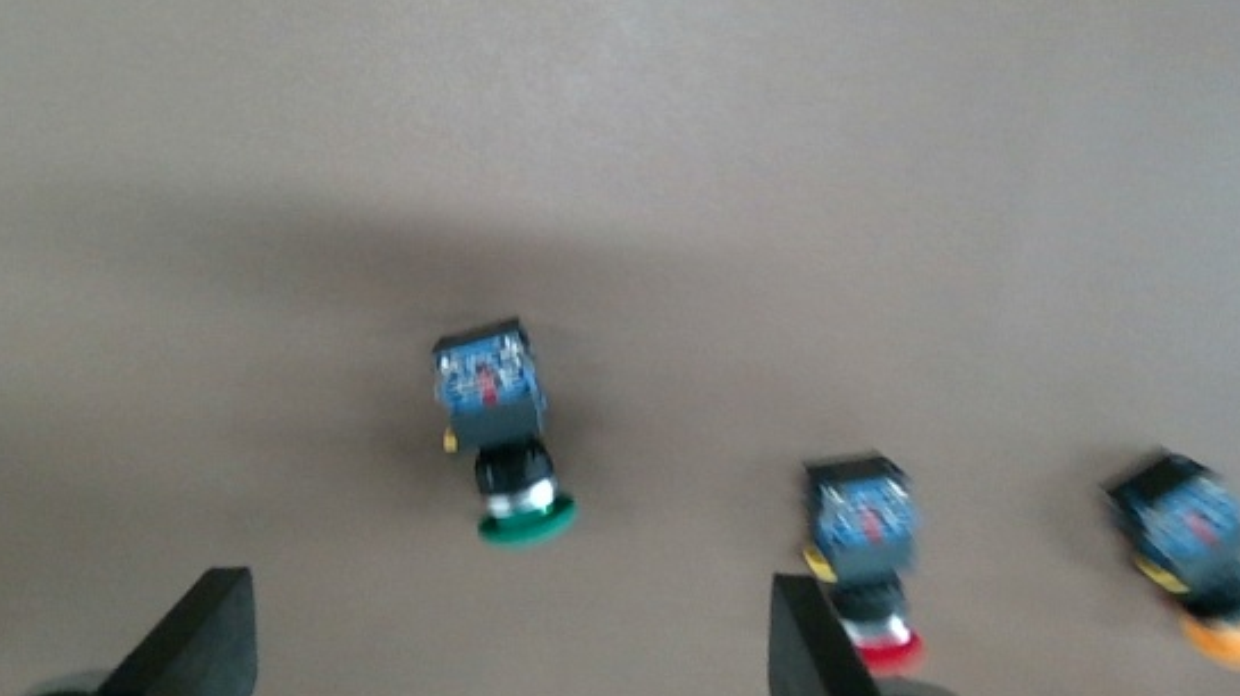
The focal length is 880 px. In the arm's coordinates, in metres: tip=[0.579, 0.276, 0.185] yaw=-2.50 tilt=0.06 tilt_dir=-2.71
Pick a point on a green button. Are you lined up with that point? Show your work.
Green button: at (499, 433)
Spot straight below the gripper: (521, 386)
Offset right in the picture ≈ -0.009 m
Offset up in the picture ≈ -0.017 m
Picture right, in the arm's axes = (cos(yaw), sin(yaw)) = (cos(-2.50), sin(-2.50)) = (-0.801, -0.598)
Picture up, in the arm's axes = (-sin(yaw), cos(yaw)) = (0.598, -0.801)
Move = offset right × picture right + offset up × picture up = -0.009 × (-0.801, -0.598) + (-0.017) × (0.598, -0.801) = (-0.003, 0.019) m
Target = tip + move = (0.579, 0.276) + (-0.003, 0.019) = (0.576, 0.295) m
Length of the move = √((-0.003)² + 0.019²) = 0.019 m
Lined up (within 0.02 m)? 0.019 < 0.02, so yes
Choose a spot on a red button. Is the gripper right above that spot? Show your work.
Red button: at (863, 558)
Spot straight below the gripper: (521, 386)
Offset right in the picture ≈ 0.129 m
Offset up in the picture ≈ -0.071 m
Picture right, in the arm's axes = (cos(yaw), sin(yaw)) = (cos(-2.50), sin(-2.50)) = (-0.801, -0.598)
Picture up, in the arm's axes = (-sin(yaw), cos(yaw)) = (0.598, -0.801)
Move = offset right × picture right + offset up × picture up = 0.129 × (-0.801, -0.598) + (-0.071) × (0.598, -0.801) = (-0.146, -0.020) m
Target = tip + move = (0.579, 0.276) + (-0.146, -0.020) = (0.433, 0.256) m
Length of the move = √((-0.146)² + (-0.020)²) = 0.147 m
Lined up (within 0.02 m)? 0.147 ≥ 0.02, so no
